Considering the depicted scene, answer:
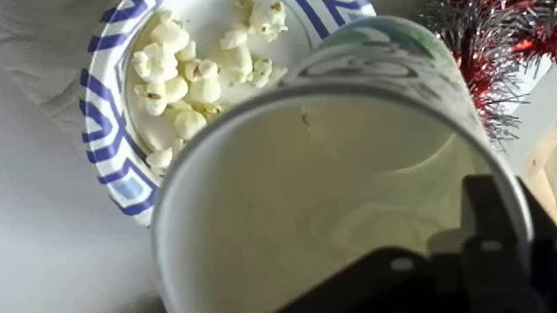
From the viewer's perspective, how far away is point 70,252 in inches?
12.72

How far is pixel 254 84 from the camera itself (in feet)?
1.047

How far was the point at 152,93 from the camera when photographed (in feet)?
0.963

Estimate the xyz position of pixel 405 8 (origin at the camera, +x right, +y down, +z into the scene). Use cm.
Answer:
(7.3, -8.6, 36.2)

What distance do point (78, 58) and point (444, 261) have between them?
212 millimetres

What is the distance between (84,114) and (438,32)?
192 mm

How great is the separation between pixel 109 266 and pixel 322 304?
0.246 metres

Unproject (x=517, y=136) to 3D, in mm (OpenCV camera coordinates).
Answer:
(161, -13, 413)

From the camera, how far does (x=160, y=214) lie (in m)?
0.152

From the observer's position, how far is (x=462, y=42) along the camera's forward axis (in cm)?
34.9

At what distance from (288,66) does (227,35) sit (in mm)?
36

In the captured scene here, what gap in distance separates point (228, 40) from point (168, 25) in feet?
0.098

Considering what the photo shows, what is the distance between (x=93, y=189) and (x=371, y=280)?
228 millimetres

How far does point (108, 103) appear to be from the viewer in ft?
0.868

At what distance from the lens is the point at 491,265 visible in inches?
4.51

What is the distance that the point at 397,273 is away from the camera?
0.114 metres

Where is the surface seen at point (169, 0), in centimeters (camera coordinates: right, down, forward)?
(-4.6, -6.7, 28.5)

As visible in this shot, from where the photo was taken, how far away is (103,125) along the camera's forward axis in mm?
264
